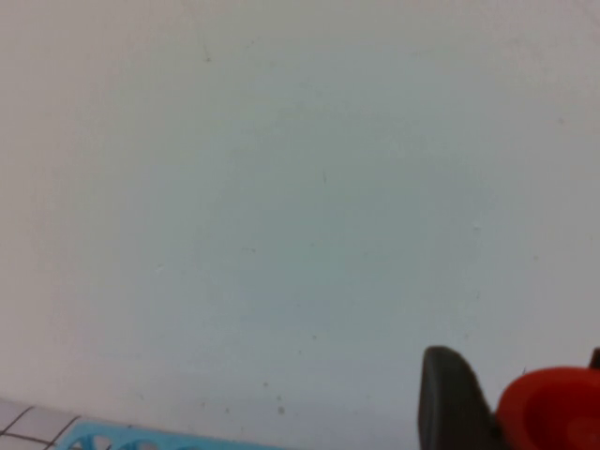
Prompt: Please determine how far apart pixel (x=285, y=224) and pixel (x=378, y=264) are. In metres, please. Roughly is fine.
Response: about 0.05 m

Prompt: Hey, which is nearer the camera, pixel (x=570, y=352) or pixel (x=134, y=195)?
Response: pixel (x=570, y=352)

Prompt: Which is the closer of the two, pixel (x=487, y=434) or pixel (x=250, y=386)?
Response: pixel (x=487, y=434)

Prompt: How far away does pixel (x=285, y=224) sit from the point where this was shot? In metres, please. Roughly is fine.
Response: about 0.31 m

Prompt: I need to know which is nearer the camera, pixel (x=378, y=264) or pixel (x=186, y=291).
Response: pixel (x=378, y=264)

